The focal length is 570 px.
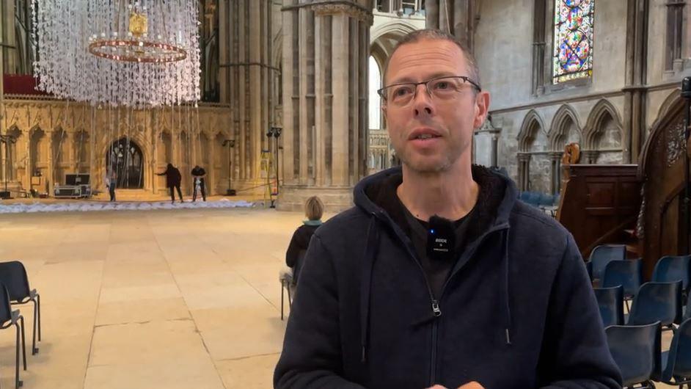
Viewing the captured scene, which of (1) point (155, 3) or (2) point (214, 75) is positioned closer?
(1) point (155, 3)

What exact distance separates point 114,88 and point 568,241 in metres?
22.3

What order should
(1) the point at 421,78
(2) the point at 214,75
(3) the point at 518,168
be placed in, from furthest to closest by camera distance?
(2) the point at 214,75 → (3) the point at 518,168 → (1) the point at 421,78

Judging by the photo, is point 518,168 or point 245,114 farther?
point 245,114

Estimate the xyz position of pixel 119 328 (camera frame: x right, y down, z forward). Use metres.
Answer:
(-2.17, 1.29, 5.47)

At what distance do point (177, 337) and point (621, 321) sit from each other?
146 inches

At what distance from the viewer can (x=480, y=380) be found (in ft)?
4.17

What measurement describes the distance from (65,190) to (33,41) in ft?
32.3

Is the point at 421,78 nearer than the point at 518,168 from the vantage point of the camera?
Yes

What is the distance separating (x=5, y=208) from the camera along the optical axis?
18250 millimetres

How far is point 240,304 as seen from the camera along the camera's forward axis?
644 centimetres

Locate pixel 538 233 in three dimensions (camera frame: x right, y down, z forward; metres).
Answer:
(0.46, 0.09, 1.35)

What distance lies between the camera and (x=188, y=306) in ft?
20.7

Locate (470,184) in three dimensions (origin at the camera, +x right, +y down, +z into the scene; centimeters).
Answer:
(32, -3, 145)

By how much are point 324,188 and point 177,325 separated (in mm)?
11758

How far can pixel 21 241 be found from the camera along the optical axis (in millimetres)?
11172

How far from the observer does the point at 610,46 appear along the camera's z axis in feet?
57.8

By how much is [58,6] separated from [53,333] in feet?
53.2

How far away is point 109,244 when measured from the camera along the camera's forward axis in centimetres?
1106

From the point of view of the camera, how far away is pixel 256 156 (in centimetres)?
2769

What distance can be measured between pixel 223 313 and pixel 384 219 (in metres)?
5.01

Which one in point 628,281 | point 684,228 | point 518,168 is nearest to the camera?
point 628,281

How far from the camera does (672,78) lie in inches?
599
